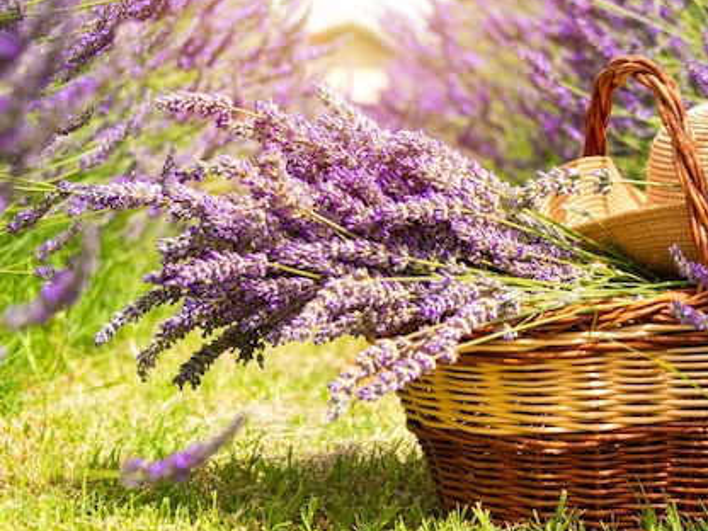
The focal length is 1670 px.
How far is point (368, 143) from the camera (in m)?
1.366
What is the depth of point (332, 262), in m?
1.307
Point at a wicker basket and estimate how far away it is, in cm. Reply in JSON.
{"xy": [650, 392], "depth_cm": 132.7}
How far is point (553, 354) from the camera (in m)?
1.312
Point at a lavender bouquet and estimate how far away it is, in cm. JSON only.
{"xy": [339, 247], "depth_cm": 129.8}
